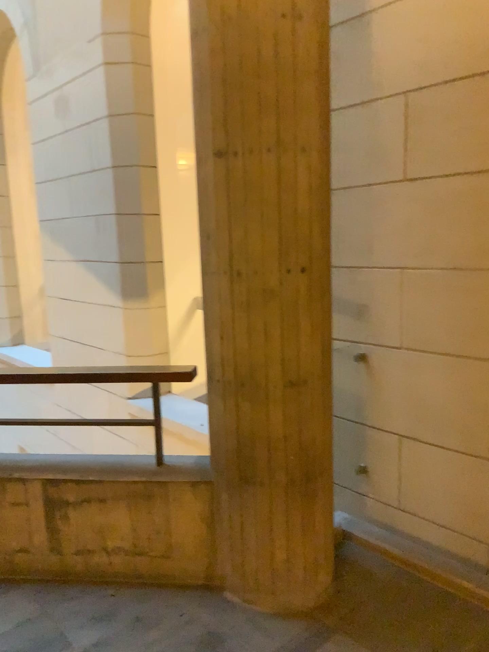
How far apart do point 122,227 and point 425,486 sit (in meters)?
3.08

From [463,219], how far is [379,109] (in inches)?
26.1

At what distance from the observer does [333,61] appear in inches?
101

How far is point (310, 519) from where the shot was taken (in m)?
2.18

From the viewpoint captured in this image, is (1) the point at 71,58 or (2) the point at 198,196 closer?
(2) the point at 198,196

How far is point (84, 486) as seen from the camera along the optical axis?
236cm

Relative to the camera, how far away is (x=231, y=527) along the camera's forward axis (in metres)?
2.19

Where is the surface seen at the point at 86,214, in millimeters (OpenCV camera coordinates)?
(-1406, -940, 4844)

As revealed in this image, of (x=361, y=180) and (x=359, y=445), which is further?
(x=359, y=445)

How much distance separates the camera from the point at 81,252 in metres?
4.97

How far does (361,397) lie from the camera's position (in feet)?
9.23

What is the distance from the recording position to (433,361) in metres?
2.47

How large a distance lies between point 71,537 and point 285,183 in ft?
5.86

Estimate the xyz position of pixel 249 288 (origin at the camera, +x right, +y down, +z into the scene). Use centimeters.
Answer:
(2, -11, 198)

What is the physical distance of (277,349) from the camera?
201 cm

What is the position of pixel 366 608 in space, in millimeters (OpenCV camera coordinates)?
(490, 1151, 2146)

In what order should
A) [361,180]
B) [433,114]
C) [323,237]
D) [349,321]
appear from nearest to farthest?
[323,237]
[433,114]
[361,180]
[349,321]

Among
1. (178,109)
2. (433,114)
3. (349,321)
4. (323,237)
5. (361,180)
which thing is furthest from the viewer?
(178,109)

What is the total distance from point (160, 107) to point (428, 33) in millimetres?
2788

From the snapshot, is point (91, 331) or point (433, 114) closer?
point (433, 114)

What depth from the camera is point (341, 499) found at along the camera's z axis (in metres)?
2.94

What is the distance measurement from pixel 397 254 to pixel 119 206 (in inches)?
104

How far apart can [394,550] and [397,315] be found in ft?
3.52
